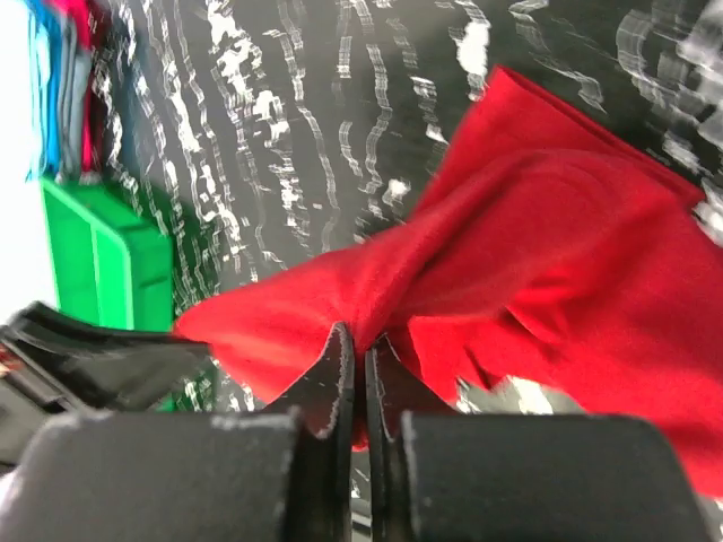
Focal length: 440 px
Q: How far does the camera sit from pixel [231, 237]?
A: It's 457 mm away.
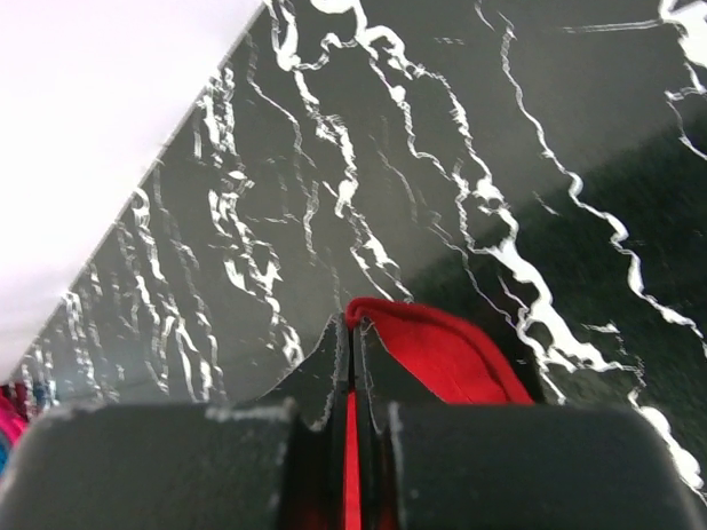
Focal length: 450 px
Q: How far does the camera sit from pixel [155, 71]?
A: It's 304 mm away.
